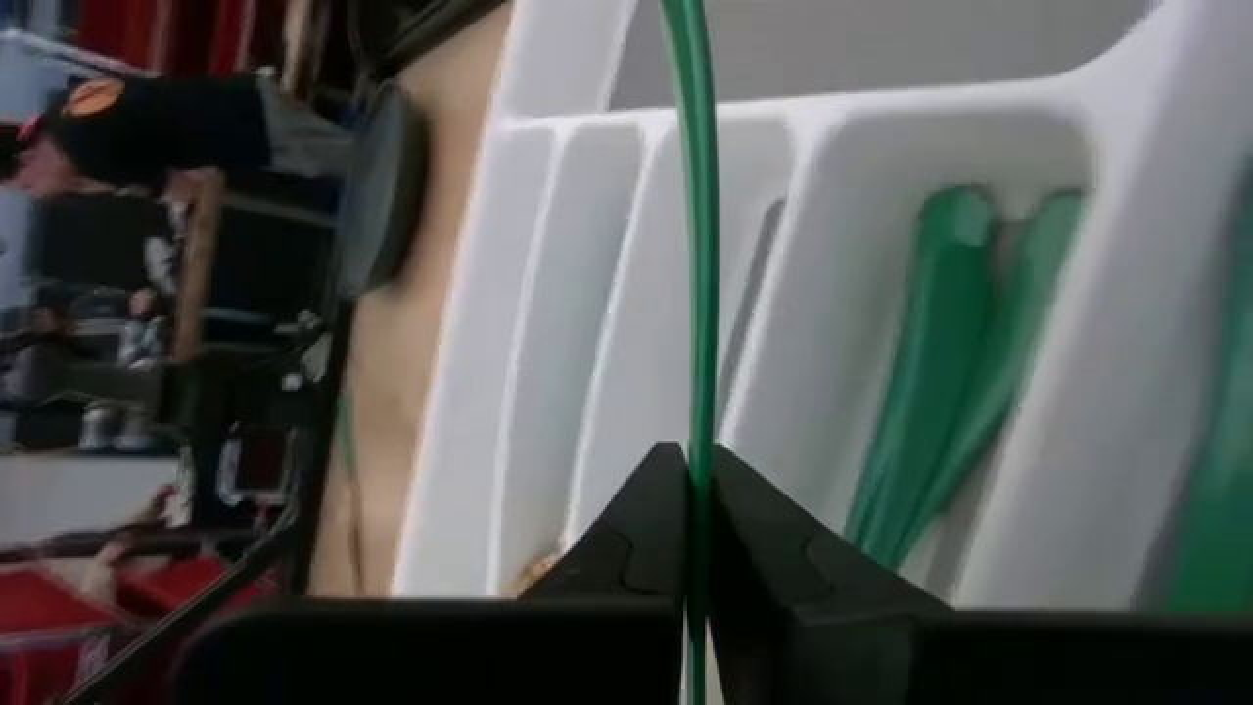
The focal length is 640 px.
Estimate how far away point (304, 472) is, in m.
0.674
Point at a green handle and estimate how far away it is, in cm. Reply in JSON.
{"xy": [950, 292], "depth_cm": 13.6}
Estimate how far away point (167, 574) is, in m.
1.662
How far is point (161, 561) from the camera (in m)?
1.732
